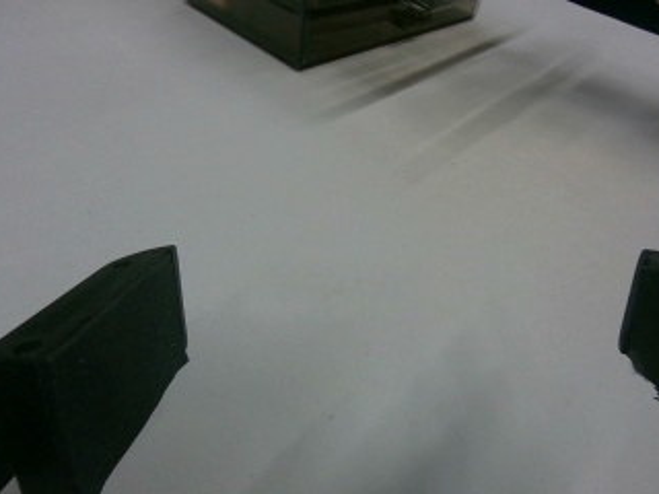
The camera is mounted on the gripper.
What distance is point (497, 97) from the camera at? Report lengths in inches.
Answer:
I'd estimate 12.4 inches.
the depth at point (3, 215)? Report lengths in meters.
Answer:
Approximately 0.183 meters.
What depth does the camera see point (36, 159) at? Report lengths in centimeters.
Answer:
Roughly 20.8 centimeters from the viewpoint.
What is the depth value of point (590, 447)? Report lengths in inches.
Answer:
Depth: 5.6 inches.
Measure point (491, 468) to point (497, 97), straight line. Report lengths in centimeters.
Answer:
It's about 26.1 centimeters.
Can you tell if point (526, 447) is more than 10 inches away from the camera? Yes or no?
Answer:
No
